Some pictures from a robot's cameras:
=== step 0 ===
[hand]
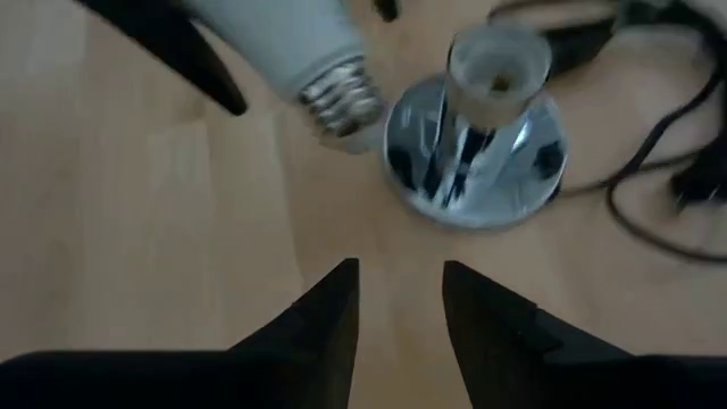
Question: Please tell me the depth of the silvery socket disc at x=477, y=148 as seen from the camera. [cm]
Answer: 17.7 centimetres

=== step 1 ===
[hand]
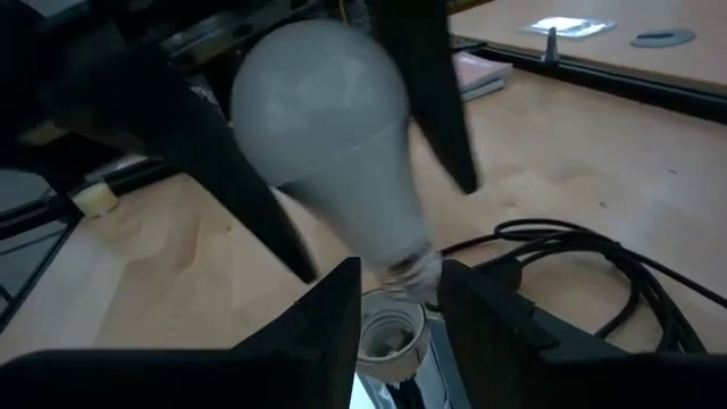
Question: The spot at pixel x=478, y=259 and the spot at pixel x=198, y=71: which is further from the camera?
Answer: the spot at pixel x=478, y=259

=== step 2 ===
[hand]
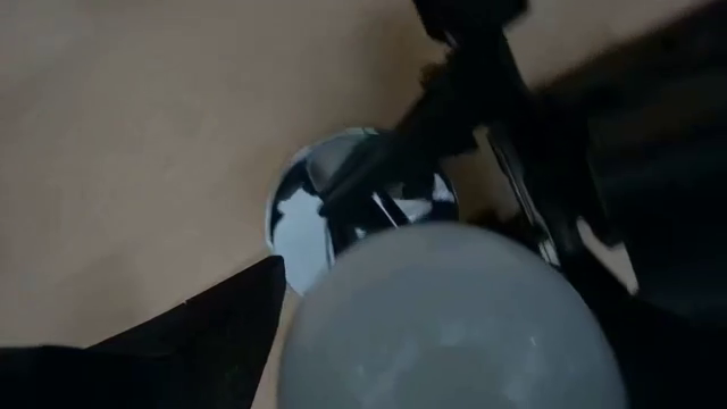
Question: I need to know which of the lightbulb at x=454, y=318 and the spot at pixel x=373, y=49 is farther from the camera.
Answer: the spot at pixel x=373, y=49

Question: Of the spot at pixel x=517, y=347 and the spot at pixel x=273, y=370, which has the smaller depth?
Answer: the spot at pixel x=517, y=347

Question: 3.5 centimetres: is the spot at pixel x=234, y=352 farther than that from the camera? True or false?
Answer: true

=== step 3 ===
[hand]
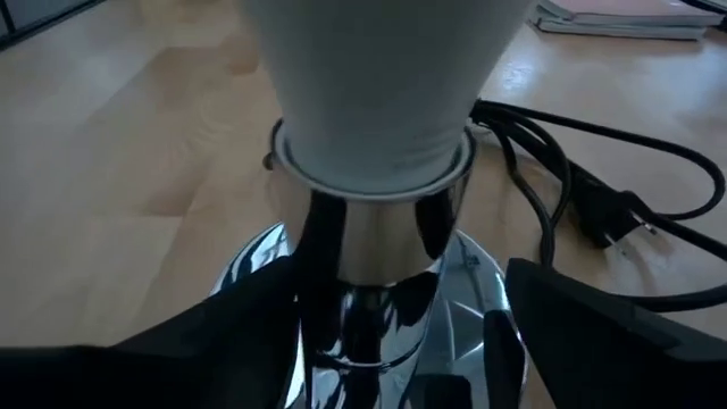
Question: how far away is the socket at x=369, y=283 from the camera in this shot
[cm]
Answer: 8.8 centimetres

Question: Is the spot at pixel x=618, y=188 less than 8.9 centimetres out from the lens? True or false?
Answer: false

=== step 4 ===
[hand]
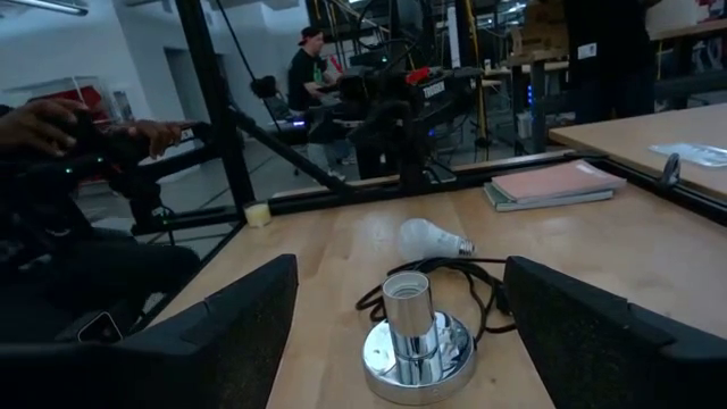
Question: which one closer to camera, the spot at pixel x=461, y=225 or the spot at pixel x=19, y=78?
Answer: the spot at pixel x=461, y=225

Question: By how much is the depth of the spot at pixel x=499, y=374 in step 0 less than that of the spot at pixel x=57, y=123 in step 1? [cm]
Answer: 2.9 centimetres

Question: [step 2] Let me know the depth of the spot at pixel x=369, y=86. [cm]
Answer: 19.4 centimetres

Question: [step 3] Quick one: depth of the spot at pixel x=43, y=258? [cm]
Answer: 14.3 centimetres

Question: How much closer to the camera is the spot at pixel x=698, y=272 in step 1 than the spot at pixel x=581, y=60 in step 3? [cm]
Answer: 14.7 centimetres

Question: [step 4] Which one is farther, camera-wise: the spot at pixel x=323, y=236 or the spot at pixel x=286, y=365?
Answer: the spot at pixel x=323, y=236

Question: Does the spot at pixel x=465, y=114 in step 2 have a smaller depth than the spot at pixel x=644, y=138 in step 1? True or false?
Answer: true

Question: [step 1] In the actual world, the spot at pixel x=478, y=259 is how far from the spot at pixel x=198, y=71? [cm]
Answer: 23.6 centimetres

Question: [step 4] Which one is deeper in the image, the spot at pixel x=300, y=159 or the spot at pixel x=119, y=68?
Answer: the spot at pixel x=119, y=68

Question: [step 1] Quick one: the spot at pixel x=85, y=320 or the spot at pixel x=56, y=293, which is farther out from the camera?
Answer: the spot at pixel x=56, y=293

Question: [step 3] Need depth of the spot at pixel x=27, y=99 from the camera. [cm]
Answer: 23.6 centimetres

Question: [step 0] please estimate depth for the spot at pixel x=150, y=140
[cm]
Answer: 24.5 centimetres

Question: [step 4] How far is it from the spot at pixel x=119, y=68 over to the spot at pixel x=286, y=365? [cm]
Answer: 471.8 centimetres

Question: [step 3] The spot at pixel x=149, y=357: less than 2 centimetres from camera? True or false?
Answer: false

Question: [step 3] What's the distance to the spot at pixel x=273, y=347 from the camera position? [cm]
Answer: 8.7 centimetres

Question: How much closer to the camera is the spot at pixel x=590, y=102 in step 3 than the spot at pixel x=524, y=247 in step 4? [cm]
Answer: 18.3 centimetres

